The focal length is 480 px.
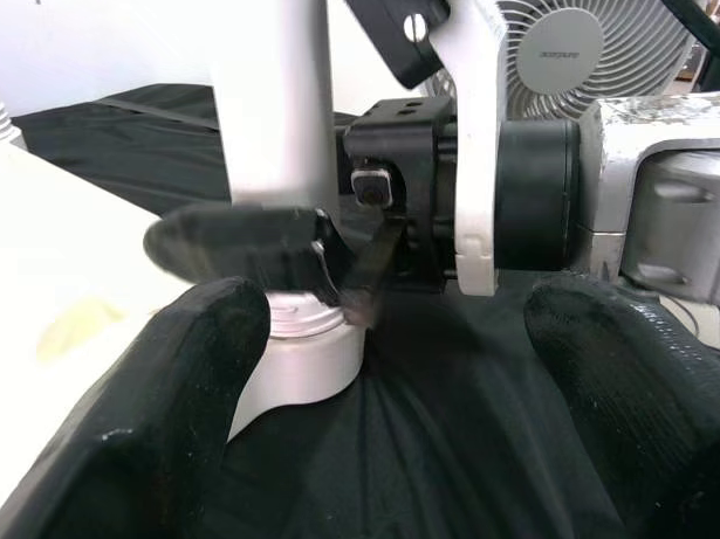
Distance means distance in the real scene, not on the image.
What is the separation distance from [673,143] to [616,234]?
2.3cm

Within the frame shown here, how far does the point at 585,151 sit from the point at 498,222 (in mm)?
28

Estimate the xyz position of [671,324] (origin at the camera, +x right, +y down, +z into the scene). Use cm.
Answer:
(4.5, 0.8, 7.0)

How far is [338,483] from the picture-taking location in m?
0.162

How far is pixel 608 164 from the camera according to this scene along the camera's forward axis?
0.356ft

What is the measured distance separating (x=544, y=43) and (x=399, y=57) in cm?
35.6

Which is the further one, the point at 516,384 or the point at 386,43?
the point at 516,384

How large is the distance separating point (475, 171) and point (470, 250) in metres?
0.021

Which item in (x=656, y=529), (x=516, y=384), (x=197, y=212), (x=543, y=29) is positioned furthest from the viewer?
(x=543, y=29)

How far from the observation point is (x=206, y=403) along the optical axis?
0.229 feet

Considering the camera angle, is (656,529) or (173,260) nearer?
(656,529)

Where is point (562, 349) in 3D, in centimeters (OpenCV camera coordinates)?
(3.7, 1.5, 8.8)

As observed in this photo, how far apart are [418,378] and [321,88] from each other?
0.119m

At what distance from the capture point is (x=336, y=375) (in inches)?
7.32

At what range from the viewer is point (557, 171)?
12.0 cm

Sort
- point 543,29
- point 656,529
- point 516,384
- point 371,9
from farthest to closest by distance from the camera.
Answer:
point 543,29 > point 516,384 > point 371,9 > point 656,529

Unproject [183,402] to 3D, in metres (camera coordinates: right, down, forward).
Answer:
(-0.023, 0.017, 0.063)

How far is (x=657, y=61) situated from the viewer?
14.47 inches

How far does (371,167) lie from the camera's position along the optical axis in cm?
13.5

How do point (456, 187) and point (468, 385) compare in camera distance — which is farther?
point (468, 385)

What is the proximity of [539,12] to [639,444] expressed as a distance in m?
0.408

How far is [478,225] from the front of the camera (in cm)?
12.2

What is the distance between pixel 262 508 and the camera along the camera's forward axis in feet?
0.507
